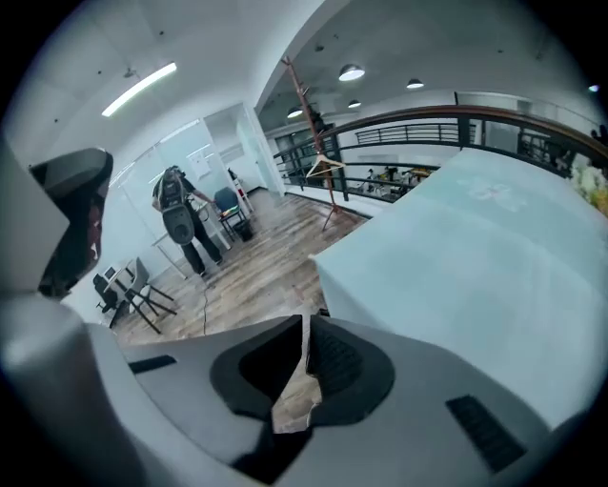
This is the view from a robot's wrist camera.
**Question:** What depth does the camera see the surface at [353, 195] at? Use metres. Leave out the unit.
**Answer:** 1.87

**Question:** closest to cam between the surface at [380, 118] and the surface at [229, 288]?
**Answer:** surface at [380, 118]

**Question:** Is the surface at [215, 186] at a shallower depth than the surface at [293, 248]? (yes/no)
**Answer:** no

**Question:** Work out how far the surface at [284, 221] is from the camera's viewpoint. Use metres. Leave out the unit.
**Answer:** 2.15

